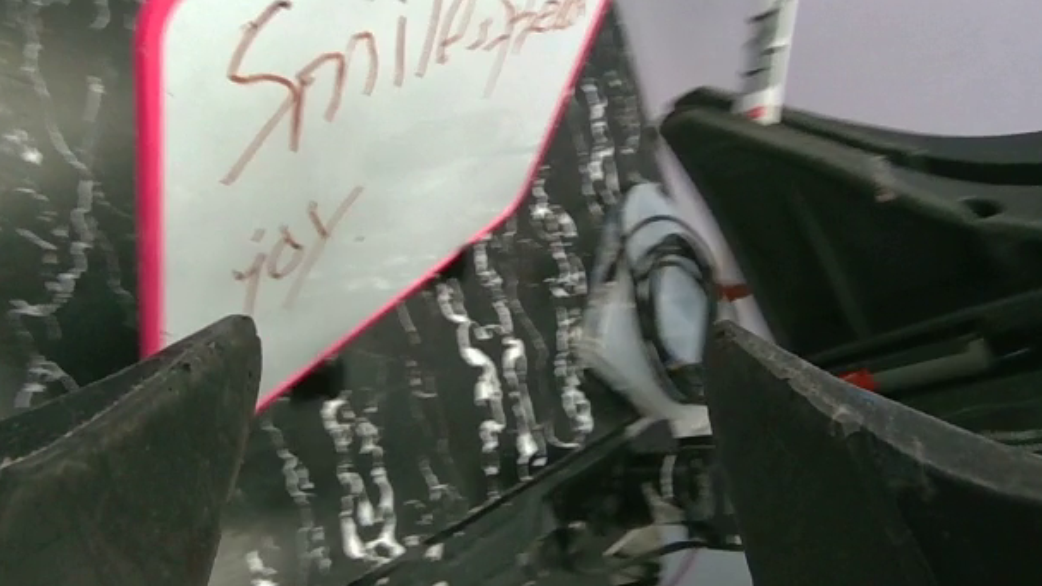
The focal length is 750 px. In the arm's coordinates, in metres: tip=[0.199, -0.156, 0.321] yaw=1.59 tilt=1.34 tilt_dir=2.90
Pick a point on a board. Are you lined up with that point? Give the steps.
Board: at (364, 42)
Where the gripper would land, going straight down: (4, 429)
Gap right in the picture ≈ 0.043 m
Gap up in the picture ≈ 0.138 m
Picture right, in the arm's axes = (cos(yaw), sin(yaw)) = (cos(1.59), sin(1.59)) = (-0.019, 1.000)
Picture up, in the arm's axes = (-sin(yaw), cos(yaw)) = (-1.000, -0.019)
Move = gap right * picture right + gap up * picture up = 0.043 * (-0.019, 1.000) + 0.138 * (-1.000, -0.019) = (-0.139, 0.040) m
Goal = tip + move = (0.199, -0.156) + (-0.139, 0.040) = (0.060, -0.116) m
Length of the move = sqrt((-0.139)^2 + 0.040^2) = 0.145 m
Lined up (within 0.02 m)? 0.145 >= 0.02, so no
